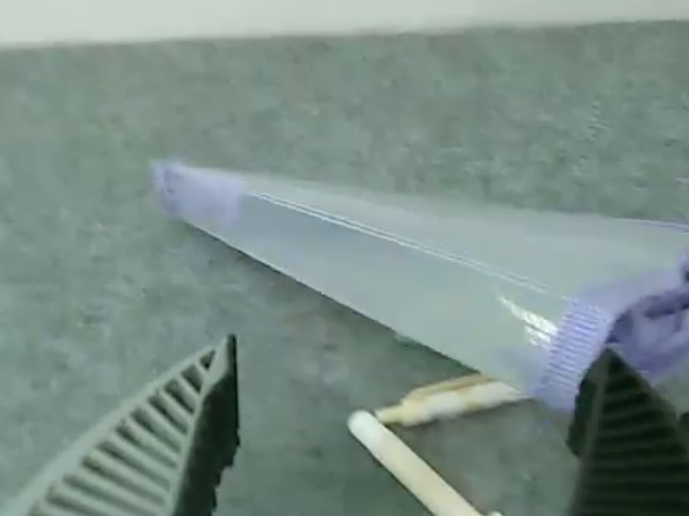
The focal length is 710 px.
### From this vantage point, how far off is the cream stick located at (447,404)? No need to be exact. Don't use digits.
thirty centimetres

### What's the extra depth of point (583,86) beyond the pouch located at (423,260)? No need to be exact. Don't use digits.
thirty centimetres

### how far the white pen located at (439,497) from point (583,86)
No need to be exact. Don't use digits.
thirty-three centimetres

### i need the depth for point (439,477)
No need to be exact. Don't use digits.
twenty-eight centimetres

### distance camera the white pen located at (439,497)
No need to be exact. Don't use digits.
twenty-seven centimetres

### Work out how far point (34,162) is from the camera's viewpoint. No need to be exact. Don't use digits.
thirty-seven centimetres

